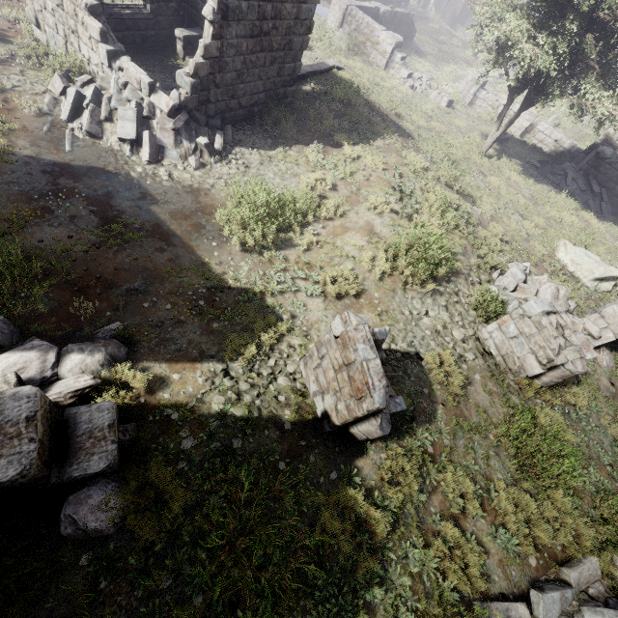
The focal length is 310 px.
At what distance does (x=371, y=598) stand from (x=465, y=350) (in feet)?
16.5

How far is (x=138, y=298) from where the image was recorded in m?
5.75

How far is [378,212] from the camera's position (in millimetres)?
8961

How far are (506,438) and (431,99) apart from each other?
23.5 metres

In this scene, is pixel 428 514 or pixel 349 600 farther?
pixel 428 514

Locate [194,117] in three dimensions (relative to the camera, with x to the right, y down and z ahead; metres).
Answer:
(-3.43, -5.74, 9.25)

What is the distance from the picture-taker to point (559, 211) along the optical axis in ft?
49.8

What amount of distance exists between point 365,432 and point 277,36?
11.9 m

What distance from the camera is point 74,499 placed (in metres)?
3.44

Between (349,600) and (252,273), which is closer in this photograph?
(349,600)

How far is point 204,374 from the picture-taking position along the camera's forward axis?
5141 mm

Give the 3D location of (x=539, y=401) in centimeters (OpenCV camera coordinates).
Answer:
(499, 200, 669)

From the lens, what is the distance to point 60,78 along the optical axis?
851 centimetres

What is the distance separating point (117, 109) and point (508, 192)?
642 inches

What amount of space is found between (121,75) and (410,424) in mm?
11710

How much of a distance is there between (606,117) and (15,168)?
19682 millimetres

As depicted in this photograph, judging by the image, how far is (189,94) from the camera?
8.67 meters

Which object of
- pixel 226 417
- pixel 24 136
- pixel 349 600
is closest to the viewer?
pixel 349 600

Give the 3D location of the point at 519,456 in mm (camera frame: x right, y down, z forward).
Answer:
(3726, 2601, 5457)

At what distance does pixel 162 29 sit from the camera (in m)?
12.4

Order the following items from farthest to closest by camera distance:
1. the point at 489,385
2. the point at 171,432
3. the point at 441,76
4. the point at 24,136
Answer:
1. the point at 441,76
2. the point at 24,136
3. the point at 489,385
4. the point at 171,432

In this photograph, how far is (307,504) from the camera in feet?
13.1

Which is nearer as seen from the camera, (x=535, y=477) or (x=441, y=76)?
(x=535, y=477)
